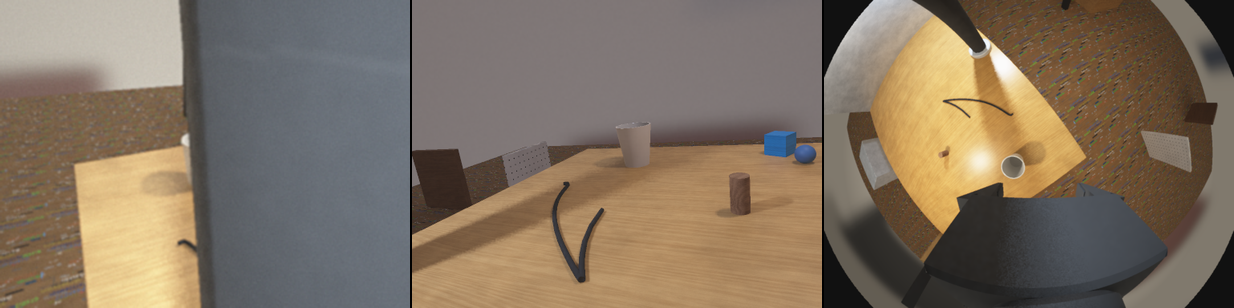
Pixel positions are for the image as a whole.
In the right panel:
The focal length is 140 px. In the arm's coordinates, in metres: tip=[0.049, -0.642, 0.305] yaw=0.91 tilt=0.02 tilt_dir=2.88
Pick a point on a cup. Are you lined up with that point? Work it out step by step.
Cup: pixel (1013, 166)
Spot straight below the gripper: (1034, 142)
Gap right in the picture ≈ -0.077 m
Gap up in the picture ≈ -0.087 m
Picture right, in the arm's axes = (cos(yaw), sin(yaw)) = (cos(0.91), sin(0.91)) = (0.614, 0.790)
Picture up, in the arm's axes = (-sin(yaw), cos(yaw)) = (-0.790, 0.614)
Move = gap right × picture right + gap up × picture up = -0.077 × (0.614, 0.790) + (-0.087) × (-0.790, 0.614) = (0.021, -0.114) m
New position = tip + move = (0.049, -0.642) + (0.021, -0.114) = (0.070, -0.756) m
Distance to move = √(0.021² + (-0.114)²) = 0.116 m
Lined up (within 0.02 m)? 0.116 ≥ 0.02, so no
